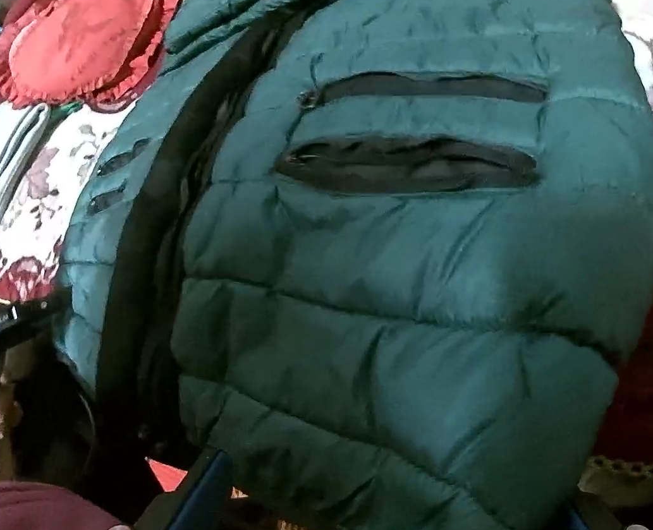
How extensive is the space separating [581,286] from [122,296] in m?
0.220

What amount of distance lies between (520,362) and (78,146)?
0.765 metres

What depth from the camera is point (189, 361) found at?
0.172 metres

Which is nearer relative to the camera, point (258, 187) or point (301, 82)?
point (258, 187)

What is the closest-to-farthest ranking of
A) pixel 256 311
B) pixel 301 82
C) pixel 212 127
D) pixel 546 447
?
1. pixel 546 447
2. pixel 256 311
3. pixel 301 82
4. pixel 212 127

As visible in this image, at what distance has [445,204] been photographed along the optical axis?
0.396 ft

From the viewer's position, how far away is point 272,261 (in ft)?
0.515

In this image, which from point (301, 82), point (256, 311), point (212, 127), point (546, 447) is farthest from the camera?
point (212, 127)

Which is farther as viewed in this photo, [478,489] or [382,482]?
[382,482]

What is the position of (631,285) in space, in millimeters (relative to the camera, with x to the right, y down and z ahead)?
(80, 1, 81)

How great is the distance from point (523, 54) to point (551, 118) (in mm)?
44

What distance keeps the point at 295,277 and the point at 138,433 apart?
143 mm

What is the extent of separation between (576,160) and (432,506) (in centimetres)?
11.5

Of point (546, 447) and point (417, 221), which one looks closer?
point (546, 447)

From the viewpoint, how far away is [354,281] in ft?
0.431

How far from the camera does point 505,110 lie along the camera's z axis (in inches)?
4.99

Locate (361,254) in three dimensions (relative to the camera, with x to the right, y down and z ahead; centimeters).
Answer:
(1.2, -0.3, 13.2)

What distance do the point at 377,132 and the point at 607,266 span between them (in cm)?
10.1

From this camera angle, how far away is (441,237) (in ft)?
0.382

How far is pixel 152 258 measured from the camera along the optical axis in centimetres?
21.0

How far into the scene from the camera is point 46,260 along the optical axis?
48.7 cm

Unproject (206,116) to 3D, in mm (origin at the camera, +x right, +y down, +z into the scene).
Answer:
(-80, -101, 239)

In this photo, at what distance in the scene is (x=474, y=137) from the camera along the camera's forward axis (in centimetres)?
12.8
